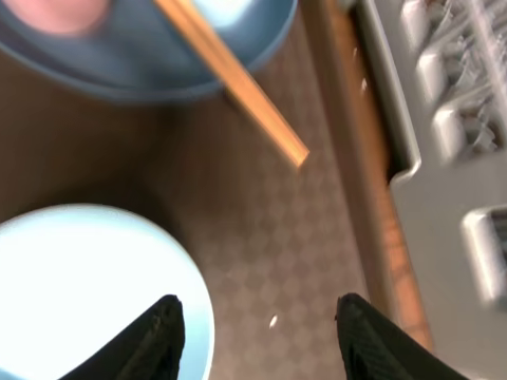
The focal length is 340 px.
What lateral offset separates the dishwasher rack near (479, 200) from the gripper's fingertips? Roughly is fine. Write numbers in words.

Right fourteen centimetres.

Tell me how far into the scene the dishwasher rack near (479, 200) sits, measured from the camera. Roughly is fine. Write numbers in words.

Twenty-one centimetres.

